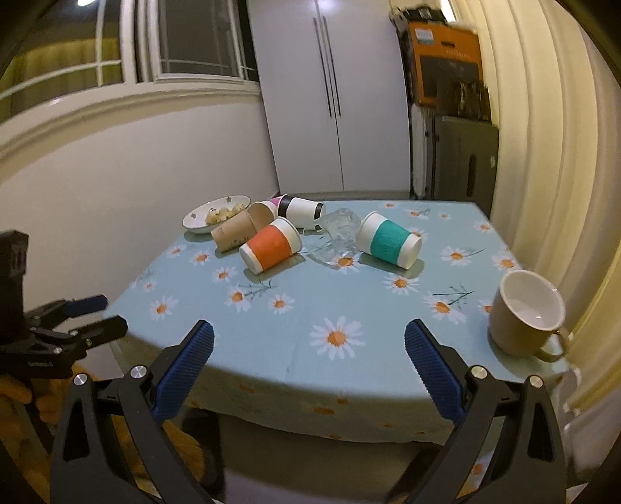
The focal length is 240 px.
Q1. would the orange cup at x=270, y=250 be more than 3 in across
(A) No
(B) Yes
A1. (A) No

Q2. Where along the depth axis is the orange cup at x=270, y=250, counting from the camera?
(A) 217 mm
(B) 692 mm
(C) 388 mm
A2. (C) 388 mm

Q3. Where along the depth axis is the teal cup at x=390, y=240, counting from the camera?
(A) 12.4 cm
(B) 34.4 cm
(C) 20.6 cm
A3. (B) 34.4 cm

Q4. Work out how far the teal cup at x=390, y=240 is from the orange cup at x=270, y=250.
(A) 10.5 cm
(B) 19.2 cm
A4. (B) 19.2 cm

